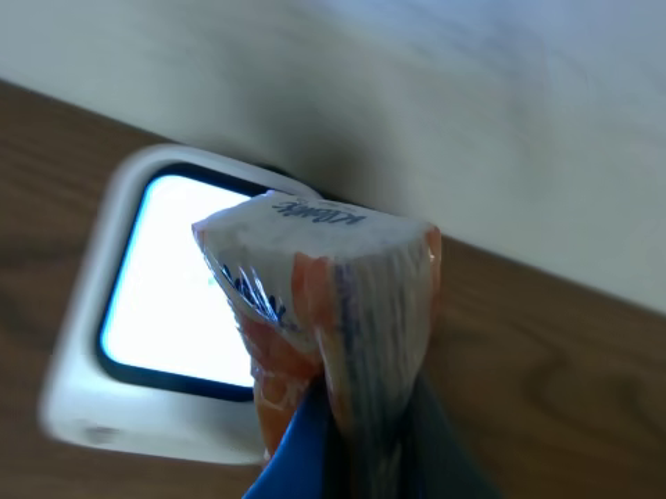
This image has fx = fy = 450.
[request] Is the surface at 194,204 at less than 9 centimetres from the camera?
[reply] No.
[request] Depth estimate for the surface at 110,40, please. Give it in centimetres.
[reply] Somewhere near 19.8 centimetres.
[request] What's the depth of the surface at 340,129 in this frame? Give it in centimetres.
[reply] Looks like 22.7 centimetres.
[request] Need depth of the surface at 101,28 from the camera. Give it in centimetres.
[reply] Its depth is about 19.4 centimetres.
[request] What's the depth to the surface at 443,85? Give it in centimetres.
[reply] Somewhere near 18.9 centimetres.
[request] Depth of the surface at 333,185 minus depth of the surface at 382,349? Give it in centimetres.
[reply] It's 19.6 centimetres deeper.
